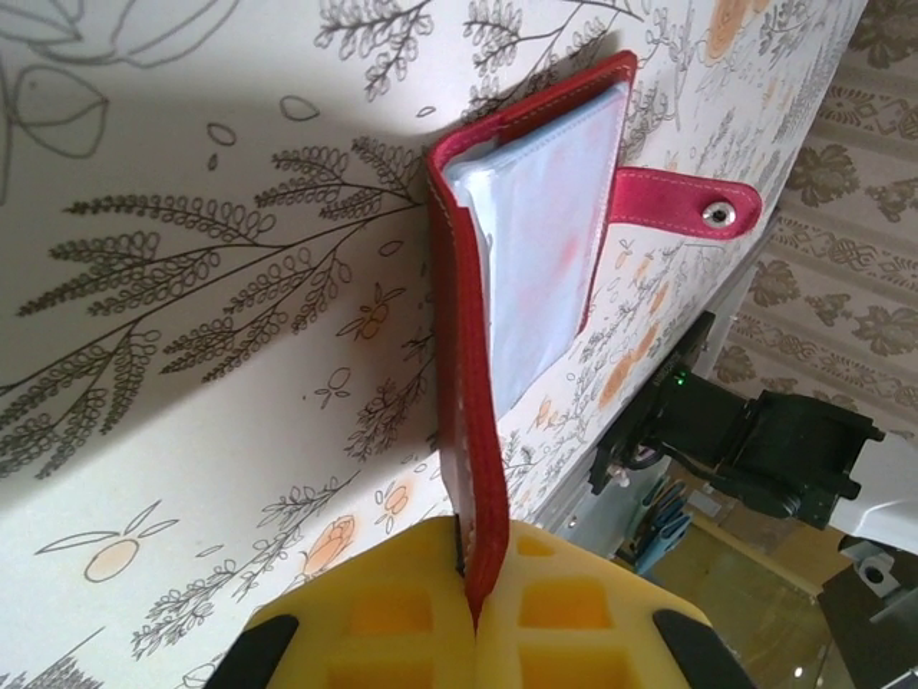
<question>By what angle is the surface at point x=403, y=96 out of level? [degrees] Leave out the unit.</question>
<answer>0</answer>
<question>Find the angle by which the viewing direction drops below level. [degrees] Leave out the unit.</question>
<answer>28</answer>
